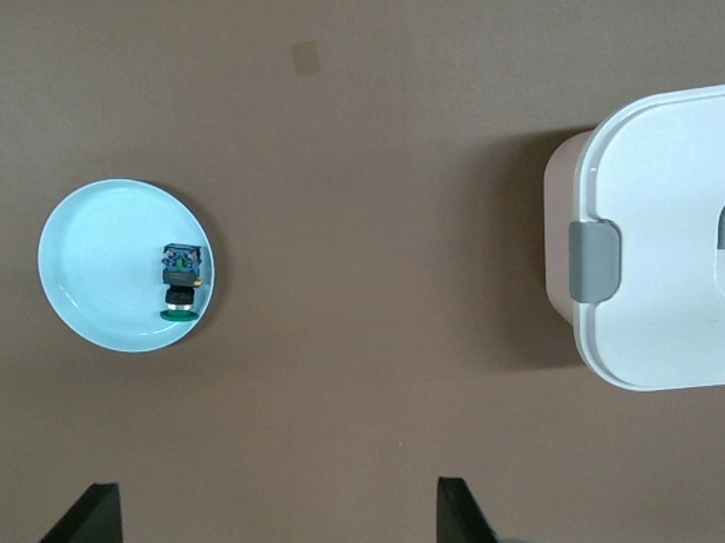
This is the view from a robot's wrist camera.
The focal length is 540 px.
How far ahead, along the approach direction, is the box near (x=669, y=240) from the gripper fingers? (in centimetres) Roughly is fine. Reply in plain English.
Ignoring sideways offset, the box near (x=669, y=240) is ahead of the fingertips along the gripper's pointing direction by 25 cm.
Shift the hand to face the box near (x=669, y=240): how much over and up or down? (in centimetres) Roughly is fine. Reply in plain English.
The planar move that aligns the end effector with the box near (x=669, y=240) is 28 cm to the right and 8 cm up.
